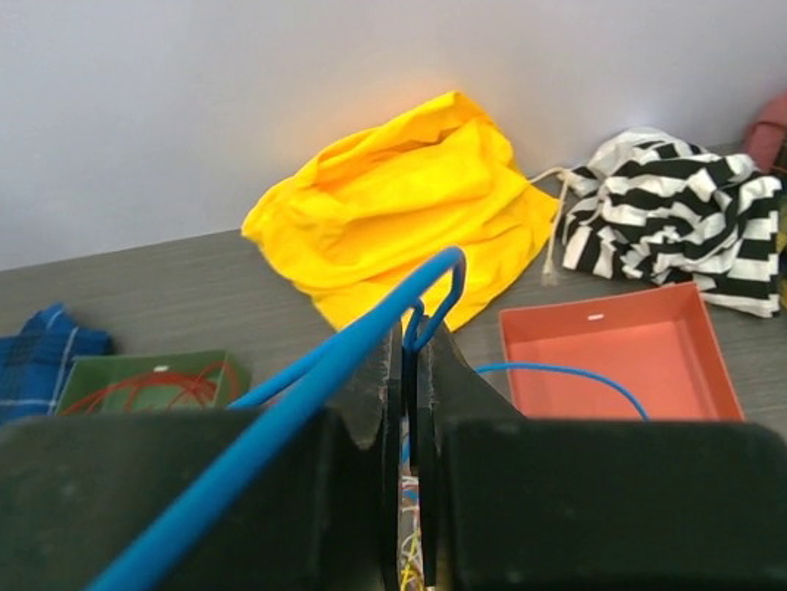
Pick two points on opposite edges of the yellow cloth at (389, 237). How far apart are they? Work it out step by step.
Physical span ~ 28.0 cm
Edges: (313, 300), (508, 142)
Span in the image = sqrt((508 - 313)**2 + (300 - 142)**2) = 251 px
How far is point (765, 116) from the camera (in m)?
0.618
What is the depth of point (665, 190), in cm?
54.2
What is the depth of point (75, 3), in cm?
50.8
